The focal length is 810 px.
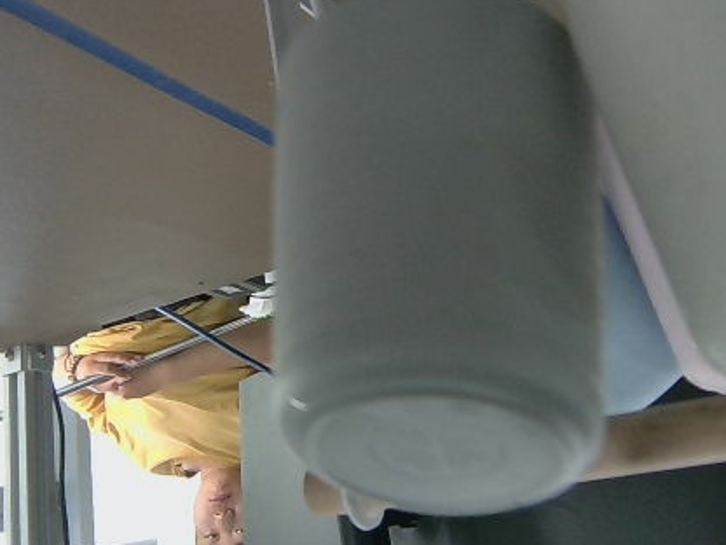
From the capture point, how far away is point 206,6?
0.280 metres

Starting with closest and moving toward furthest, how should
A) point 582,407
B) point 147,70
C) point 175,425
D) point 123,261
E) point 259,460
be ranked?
1. point 582,407
2. point 147,70
3. point 123,261
4. point 259,460
5. point 175,425

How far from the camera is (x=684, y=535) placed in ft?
1.779

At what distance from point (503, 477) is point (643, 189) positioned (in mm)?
55

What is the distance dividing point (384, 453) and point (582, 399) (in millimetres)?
35

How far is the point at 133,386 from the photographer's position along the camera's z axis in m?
1.634

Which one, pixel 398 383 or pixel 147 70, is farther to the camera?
pixel 147 70

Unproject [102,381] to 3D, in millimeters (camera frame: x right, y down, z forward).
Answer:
(-521, 217, 1625)

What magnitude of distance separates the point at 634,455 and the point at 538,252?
2.71 inches

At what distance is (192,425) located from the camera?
1809 mm

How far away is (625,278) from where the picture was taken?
0.229 meters

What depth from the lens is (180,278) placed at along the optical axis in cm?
59.9

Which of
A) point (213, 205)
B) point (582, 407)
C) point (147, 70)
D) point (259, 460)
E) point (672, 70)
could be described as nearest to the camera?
point (672, 70)

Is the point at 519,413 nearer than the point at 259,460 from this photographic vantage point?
Yes

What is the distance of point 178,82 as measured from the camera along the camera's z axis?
32.8 cm

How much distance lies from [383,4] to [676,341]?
0.406 ft

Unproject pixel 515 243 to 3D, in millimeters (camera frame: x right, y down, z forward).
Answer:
(25, -5, 134)

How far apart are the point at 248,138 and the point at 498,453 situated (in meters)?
0.279

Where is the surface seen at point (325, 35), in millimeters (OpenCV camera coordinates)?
(-7, -46, 153)

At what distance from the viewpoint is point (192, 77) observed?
32.7 cm

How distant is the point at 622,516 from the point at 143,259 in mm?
371

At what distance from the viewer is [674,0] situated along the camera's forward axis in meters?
0.115

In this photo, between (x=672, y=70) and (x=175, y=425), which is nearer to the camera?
(x=672, y=70)
